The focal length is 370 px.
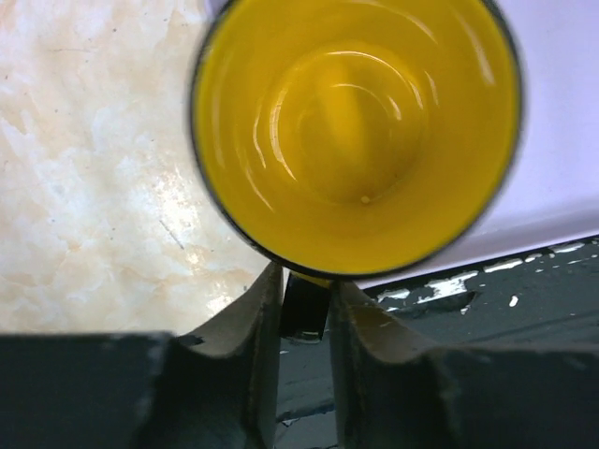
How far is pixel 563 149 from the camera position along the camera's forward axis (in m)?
0.176

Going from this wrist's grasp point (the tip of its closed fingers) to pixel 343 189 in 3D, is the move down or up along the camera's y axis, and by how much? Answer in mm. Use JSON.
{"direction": "up", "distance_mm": 34}

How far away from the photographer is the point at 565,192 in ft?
0.591

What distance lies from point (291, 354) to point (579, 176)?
0.579 ft

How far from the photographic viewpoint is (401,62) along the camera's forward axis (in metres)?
0.126

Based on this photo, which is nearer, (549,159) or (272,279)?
(272,279)

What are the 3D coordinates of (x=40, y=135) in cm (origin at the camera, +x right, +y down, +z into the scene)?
(-13.9, -4.7, 19.0)

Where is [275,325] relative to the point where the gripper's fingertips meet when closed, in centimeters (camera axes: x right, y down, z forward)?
(-0.9, 1.0, -4.4)

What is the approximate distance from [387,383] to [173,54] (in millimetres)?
182

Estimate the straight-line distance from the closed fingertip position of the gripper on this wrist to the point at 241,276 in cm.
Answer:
6.6

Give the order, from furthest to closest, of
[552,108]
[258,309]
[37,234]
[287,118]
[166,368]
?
1. [37,234]
2. [552,108]
3. [287,118]
4. [258,309]
5. [166,368]

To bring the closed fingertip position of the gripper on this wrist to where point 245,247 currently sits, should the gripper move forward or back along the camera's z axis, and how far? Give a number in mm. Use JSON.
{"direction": "forward", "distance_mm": 50}

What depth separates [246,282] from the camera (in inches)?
8.04

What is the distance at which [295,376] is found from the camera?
0.212 metres

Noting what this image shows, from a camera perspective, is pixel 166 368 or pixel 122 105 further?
pixel 122 105

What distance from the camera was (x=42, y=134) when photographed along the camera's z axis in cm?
19.0

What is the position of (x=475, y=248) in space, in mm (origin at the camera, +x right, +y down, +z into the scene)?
(89, 12, 189)

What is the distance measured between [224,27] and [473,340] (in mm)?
104

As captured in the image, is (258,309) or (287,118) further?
(287,118)

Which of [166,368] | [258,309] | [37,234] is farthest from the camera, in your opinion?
[37,234]

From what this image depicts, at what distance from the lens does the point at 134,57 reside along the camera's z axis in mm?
179

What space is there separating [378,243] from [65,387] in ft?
0.293

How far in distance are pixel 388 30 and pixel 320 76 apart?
1.24 inches

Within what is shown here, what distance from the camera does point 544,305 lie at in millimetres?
196

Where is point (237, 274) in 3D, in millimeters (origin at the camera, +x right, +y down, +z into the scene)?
(-37, 27, 203)

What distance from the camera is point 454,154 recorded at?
10.9 cm

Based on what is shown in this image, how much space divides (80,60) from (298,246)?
15.7 centimetres
